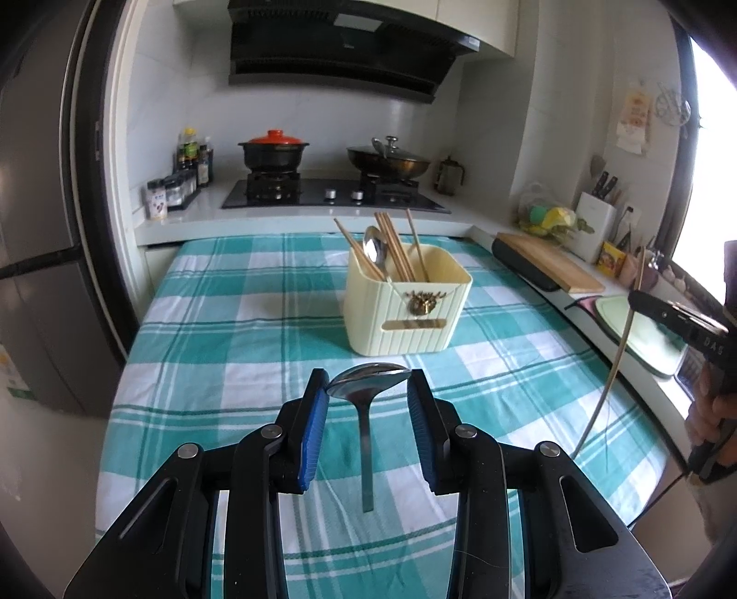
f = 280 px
Guess how far point column 352, row 130 is from the lens. Answer in inches. A rough figure will do. Format: JSON
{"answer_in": 44}

Tell me which of point column 309, row 399 and point column 198, row 108 is more distant from the lens. Format: JSON
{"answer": "point column 198, row 108"}

Is point column 459, row 221 nearer than 50 in to the camera or not? Format: JSON
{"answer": true}

distance point column 309, row 399 and point column 464, row 484
Answer in inches. A rough figure will do. Format: JSON
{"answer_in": 2}

